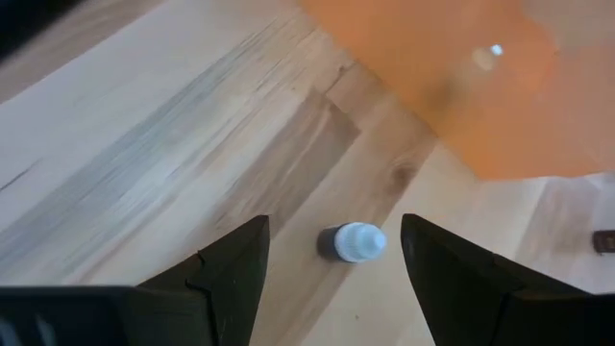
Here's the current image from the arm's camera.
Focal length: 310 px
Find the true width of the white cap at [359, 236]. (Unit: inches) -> The white cap at [359, 236] is roughly 0.7in across.
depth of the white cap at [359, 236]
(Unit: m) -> The z-distance from the camera to the white cap at [359, 236] is 0.130m.
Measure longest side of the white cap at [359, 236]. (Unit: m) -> Measured along its longest side, the white cap at [359, 236] is about 0.024m.
